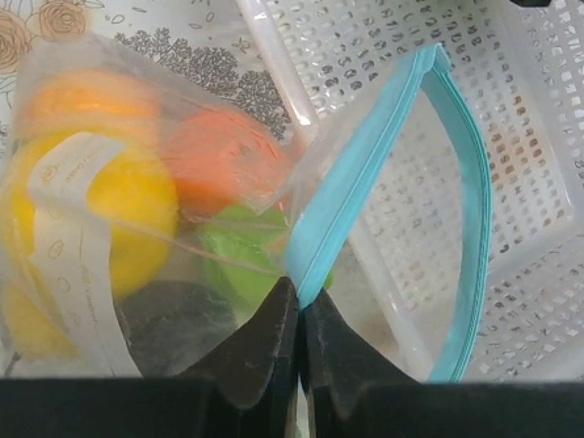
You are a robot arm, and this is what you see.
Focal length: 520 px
So how far away from us is the surface at (515, 70) in this picture (mm)? No need to be exact. Reply in plain English.
The camera depth at the surface at (515, 70) is 417 mm.

Give me the range from the camera to the surface at (423, 119). [mm] No need to be exact. Reply in plain English.
Along the camera's viewing axis, the surface at (423, 119) is 394 mm out.

At what distance from the camera does the surface at (180, 43) appear (mm)? No need to be exact. Reply in plain English.
Seen from the camera, the surface at (180, 43) lies at a depth of 347 mm.

Who's closer to the camera, the surface at (537, 53) or the surface at (20, 29)? Reply in plain English.
In this photo, of the surface at (537, 53) and the surface at (20, 29), the one closer to the camera is the surface at (20, 29).

Work out how far the surface at (20, 29) is from the surface at (499, 177). [mm] No need to be exact. Reply in plain English.
distance from the surface at (20, 29) to the surface at (499, 177) is roughly 360 mm

